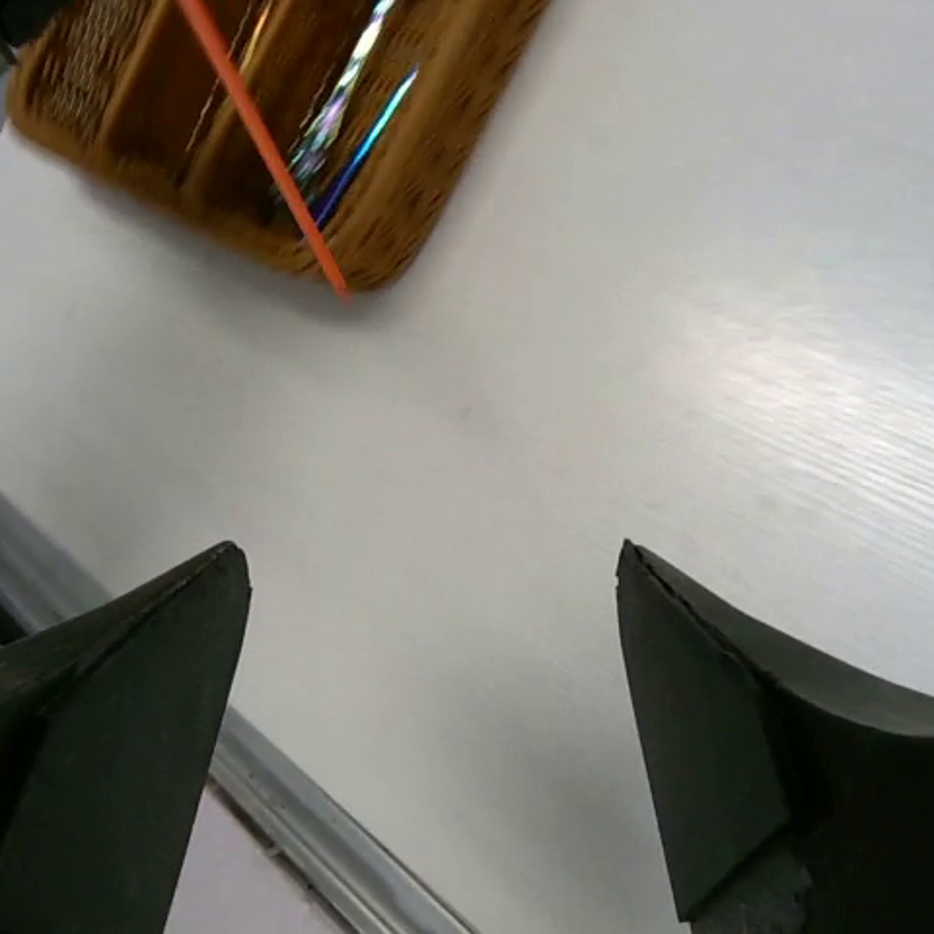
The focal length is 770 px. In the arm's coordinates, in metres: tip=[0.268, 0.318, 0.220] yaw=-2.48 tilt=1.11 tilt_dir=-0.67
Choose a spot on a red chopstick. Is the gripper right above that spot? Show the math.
Red chopstick: at (318, 244)
Where the gripper would land: (647, 589)
Error right in the picture ≈ -0.121 m
Error up in the picture ≈ 0.147 m
Picture right, in the arm's axes = (cos(yaw), sin(yaw)) = (cos(-2.48), sin(-2.48)) = (-0.789, -0.614)
Picture up, in the arm's axes = (-sin(yaw), cos(yaw)) = (0.614, -0.789)
Move = error right × picture right + error up × picture up = -0.121 × (-0.789, -0.614) + 0.147 × (0.614, -0.789) = (0.186, -0.042) m
Target = tip + move = (0.268, 0.318) + (0.186, -0.042) = (0.454, 0.276) m
Distance to move = √(0.186² + (-0.042)²) = 0.191 m
Lined up (within 0.02 m)? 0.191 ≥ 0.02, so no
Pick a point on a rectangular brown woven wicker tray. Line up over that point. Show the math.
Rectangular brown woven wicker tray: at (119, 98)
Where the gripper would land: (647, 589)
Error right in the picture ≈ -0.262 m
Error up in the picture ≈ 0.265 m
Picture right, in the arm's axes = (cos(yaw), sin(yaw)) = (cos(-2.48), sin(-2.48)) = (-0.789, -0.614)
Picture up, in the arm's axes = (-sin(yaw), cos(yaw)) = (0.614, -0.789)
Move = error right × picture right + error up × picture up = -0.262 × (-0.789, -0.614) + 0.265 × (0.614, -0.789) = (0.369, -0.048) m
Target = tip + move = (0.268, 0.318) + (0.369, -0.048) = (0.637, 0.270) m
Distance to move = √(0.369² + (-0.048)²) = 0.372 m
Lined up to begin with (within 0.02 m)? 0.372 ≥ 0.02, so no
